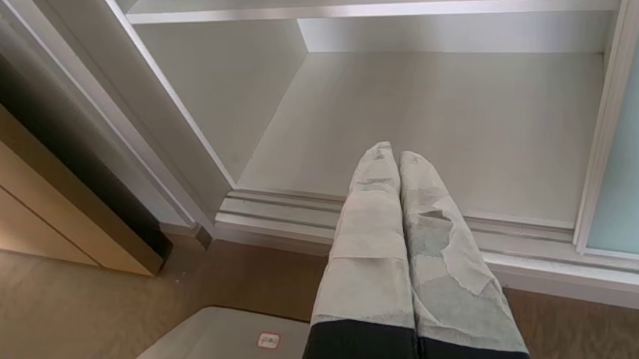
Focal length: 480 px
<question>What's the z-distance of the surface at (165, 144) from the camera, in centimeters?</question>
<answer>92.1 cm</answer>
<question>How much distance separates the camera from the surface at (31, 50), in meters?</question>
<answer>0.745 m</answer>
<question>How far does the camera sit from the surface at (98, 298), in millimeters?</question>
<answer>1153 mm</answer>
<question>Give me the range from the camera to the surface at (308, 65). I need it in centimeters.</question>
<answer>129.4 cm</answer>
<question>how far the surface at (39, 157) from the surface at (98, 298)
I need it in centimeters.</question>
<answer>44.8 cm</answer>
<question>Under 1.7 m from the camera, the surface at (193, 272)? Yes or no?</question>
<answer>Yes</answer>
